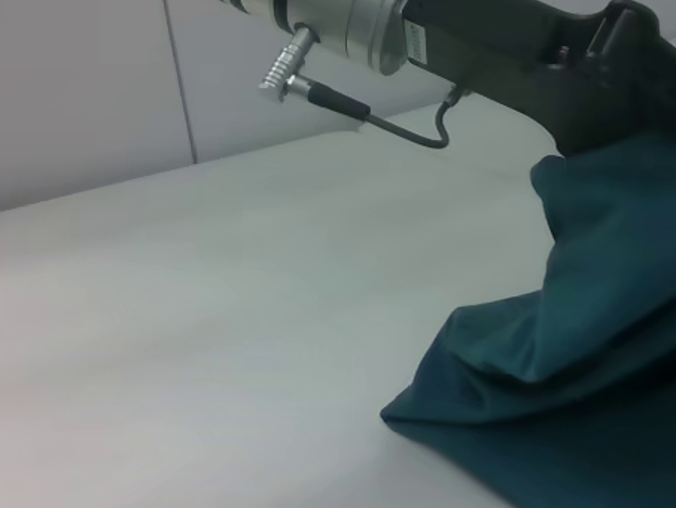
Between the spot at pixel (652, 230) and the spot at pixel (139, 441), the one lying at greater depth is the spot at pixel (139, 441).
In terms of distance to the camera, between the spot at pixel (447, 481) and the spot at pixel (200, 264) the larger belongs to the spot at pixel (200, 264).
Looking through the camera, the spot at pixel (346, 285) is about 62.8 cm away.
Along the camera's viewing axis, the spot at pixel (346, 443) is 45.0 cm out.
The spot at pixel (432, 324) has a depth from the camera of 55.5 cm.
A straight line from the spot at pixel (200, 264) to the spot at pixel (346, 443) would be 28.3 cm long.
